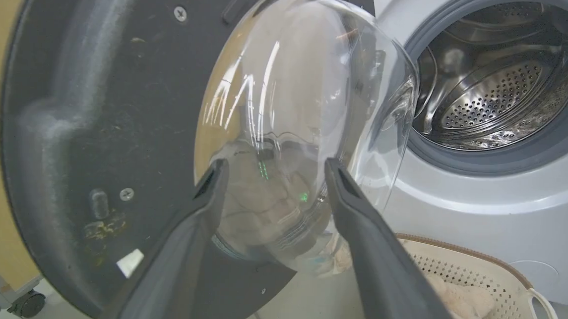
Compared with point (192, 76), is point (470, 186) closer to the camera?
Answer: Nope.
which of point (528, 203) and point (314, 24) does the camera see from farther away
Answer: Point (528, 203).
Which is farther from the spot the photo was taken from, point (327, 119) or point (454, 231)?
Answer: Point (454, 231).
